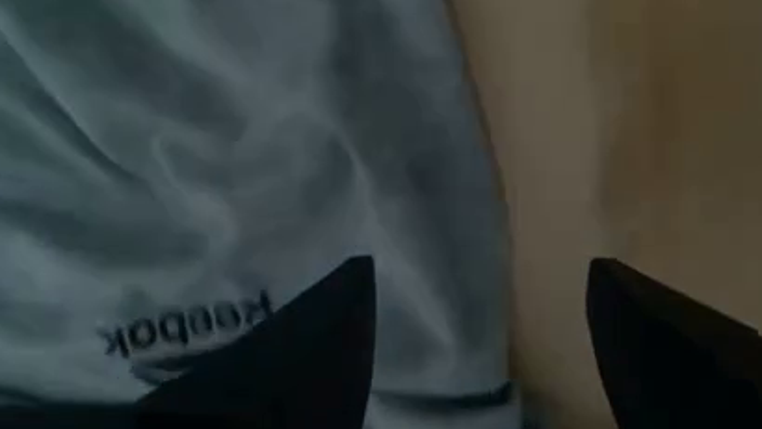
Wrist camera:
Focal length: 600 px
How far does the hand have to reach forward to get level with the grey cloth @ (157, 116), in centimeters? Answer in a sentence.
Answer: The gripper's remaining advance to be level with the grey cloth @ (157, 116) is 1.7 centimeters.
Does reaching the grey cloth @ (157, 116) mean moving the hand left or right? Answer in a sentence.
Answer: From the hand's current position, the grey cloth @ (157, 116) is to the left.
